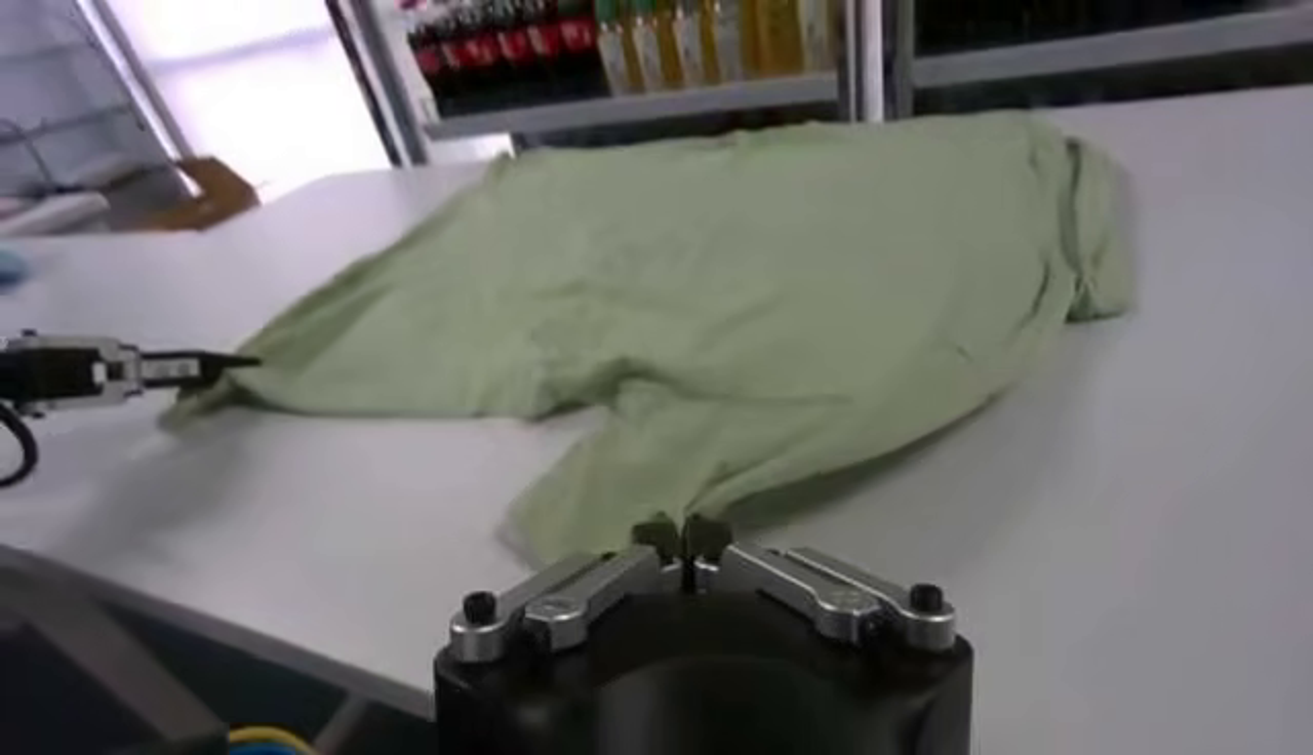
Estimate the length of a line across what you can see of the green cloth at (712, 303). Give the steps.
True size ≈ 49.7 cm
Edge pixels: (369, 416), (1112, 173)
Apparent size = √((1112 - 369)² + (416 - 173)²) = 782 px
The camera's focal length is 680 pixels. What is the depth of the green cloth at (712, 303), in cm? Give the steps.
Depth = focal length × true size / apparent size = 680 × 49.7 / 782 = 43.2 cm
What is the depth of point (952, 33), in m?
1.011
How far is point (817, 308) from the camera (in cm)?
38.7
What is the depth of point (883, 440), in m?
0.294
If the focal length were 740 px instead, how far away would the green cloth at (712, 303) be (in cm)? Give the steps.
Depth = focal length × true size / apparent size = 740 × 49.7 / 782 = 47.0 cm
